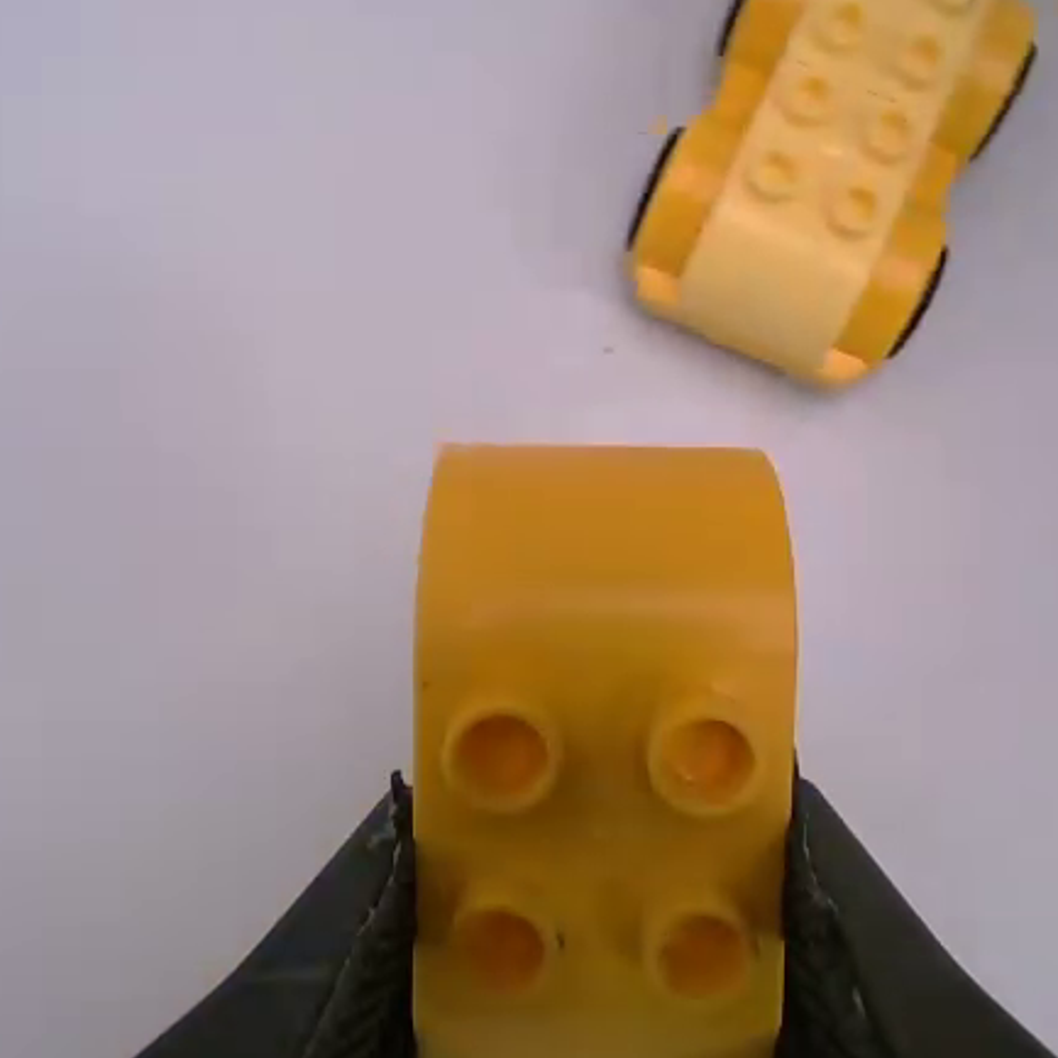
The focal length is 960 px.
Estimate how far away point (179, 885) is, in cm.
20.1
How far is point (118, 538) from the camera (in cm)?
20.7
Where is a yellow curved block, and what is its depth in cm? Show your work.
Pixel: (607, 609)
Edge pixels: (415, 759), (791, 761)
Apparent size = sqrt((791 - 415)^2 + (761 - 759)^2) = 376 px
True size ≈ 3.2 cm
Depth = focal length * true size / apparent size = 960 * 3.2 / 376 = 8.2 cm
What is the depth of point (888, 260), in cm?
17.7
